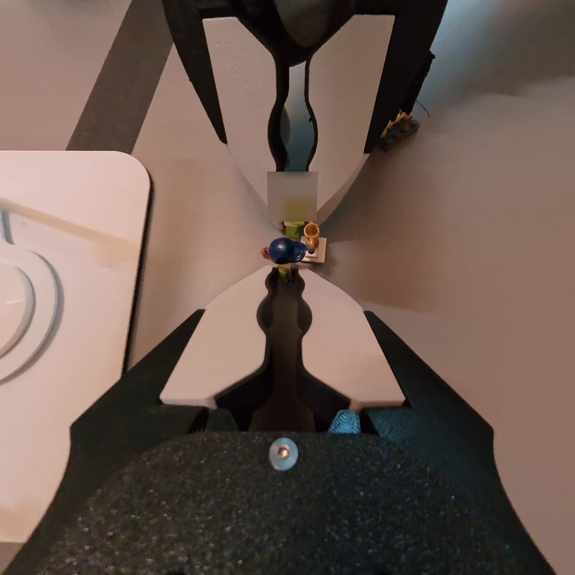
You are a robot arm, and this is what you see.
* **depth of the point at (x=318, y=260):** 0.149 m
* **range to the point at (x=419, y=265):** 0.154 m
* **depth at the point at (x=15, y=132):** 0.177 m
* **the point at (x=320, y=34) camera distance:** 0.099 m
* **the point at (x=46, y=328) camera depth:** 0.139 m
